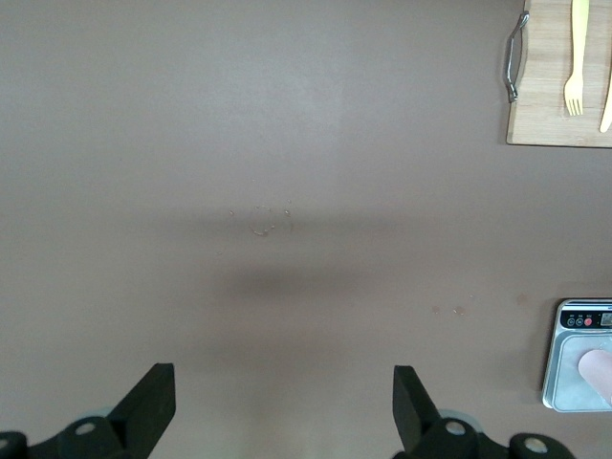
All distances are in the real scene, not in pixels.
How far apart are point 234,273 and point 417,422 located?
48.5 centimetres

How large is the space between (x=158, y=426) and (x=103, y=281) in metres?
0.511

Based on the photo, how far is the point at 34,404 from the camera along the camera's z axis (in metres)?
0.613

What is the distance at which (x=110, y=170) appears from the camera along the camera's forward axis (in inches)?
21.01

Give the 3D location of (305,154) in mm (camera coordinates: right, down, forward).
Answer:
(-5, -116, 541)

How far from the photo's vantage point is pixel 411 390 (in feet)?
0.416

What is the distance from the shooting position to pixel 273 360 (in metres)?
0.613

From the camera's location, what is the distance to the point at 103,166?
1.746ft

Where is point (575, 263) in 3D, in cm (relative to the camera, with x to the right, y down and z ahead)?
(43.4, 4.8, 59.9)

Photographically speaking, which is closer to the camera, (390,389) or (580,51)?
(580,51)

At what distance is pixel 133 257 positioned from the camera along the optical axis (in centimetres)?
56.4

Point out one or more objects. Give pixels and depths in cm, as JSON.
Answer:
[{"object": "scale", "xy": [575, 325], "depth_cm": 60.3}]

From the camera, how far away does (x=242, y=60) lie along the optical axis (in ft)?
1.668

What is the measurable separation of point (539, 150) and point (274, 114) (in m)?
0.401

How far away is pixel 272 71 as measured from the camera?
513 mm

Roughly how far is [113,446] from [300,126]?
0.485m

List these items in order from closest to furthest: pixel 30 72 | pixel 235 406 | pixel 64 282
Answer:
pixel 30 72, pixel 64 282, pixel 235 406

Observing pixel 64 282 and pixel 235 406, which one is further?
pixel 235 406
